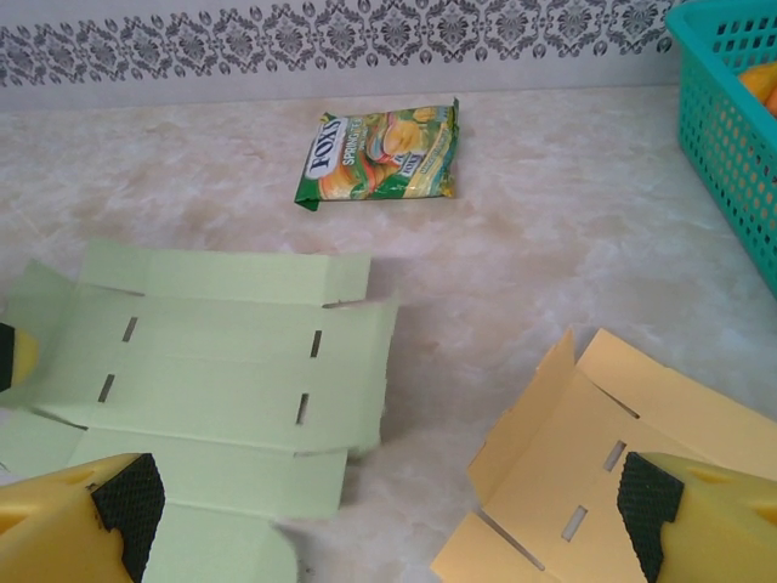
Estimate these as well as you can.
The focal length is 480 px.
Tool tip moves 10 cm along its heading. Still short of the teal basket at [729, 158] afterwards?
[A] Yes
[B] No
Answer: [A]
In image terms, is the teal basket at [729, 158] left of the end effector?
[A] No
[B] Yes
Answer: [A]
